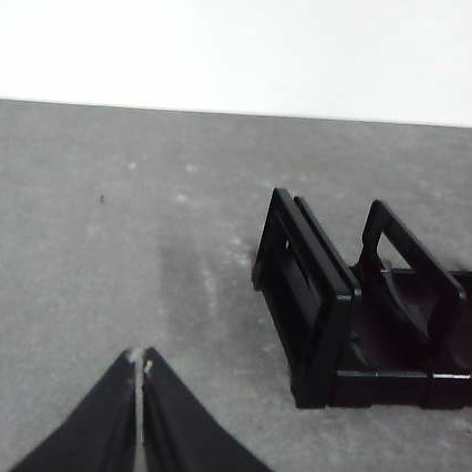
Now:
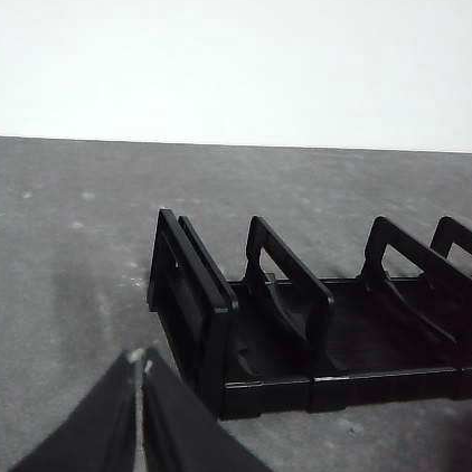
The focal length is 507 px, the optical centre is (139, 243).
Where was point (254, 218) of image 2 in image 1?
[375, 201]
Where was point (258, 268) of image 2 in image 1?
[375, 255]
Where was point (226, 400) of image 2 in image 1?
[336, 388]
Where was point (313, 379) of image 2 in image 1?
[432, 375]
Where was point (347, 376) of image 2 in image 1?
[468, 375]
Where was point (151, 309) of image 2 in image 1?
[256, 288]
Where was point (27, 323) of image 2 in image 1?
[136, 292]
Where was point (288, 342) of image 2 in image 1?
[403, 335]
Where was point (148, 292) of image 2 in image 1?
[253, 271]
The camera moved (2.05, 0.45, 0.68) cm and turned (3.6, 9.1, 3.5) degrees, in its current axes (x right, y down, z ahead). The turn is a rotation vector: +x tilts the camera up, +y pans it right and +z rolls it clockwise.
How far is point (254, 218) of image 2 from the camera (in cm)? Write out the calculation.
Match in image 1: (375, 201)
Lens distortion: small
Corrected for the turn = (375, 201) rotated by (-3.6, -9.1, -3.5) degrees = (281, 223)
Parallax in x = 281 - 254 = 27 px
Pixels from centre = 281 - 139 = 142 px
Depth = (focal length × move right - pixels from centre × move ahead) / parallax = (507 × 2.05 - 142 × 0.68) / 27 = (1039.35 - 96.56) / 27 = 942.79 / 27 = 34.9 cm
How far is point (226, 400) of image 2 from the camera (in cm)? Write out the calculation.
Match in image 1: (336, 388)
Lens distortion: small
Corrected for the turn = (336, 388) rotated by (-3.6, -9.1, -3.5) degrees = (260, 406)
Parallax in x = 260 - 226 = 34 px
Pixels from centre = 260 - 139 = 121 px
Depth = (focal length × move right - pixels from centre × move ahead) / parallax = (507 × 2.05 - 121 × 0.68) / 34 = (1039.35 - 82.28) / 34 = 957.07 / 34 = 28.1 cm
